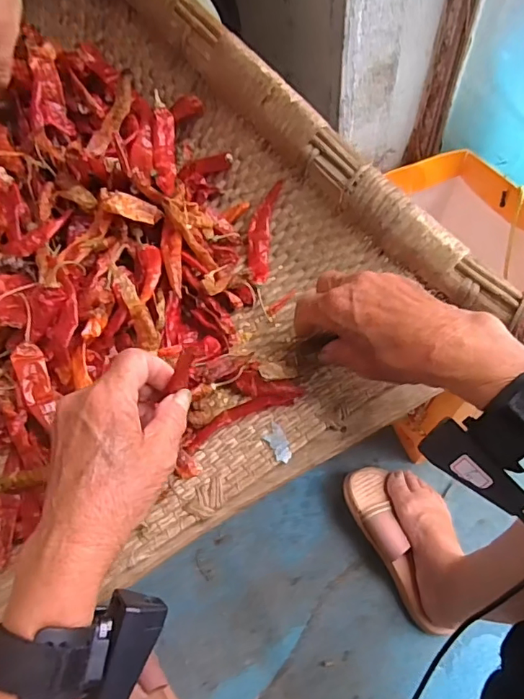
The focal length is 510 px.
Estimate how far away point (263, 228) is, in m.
0.432
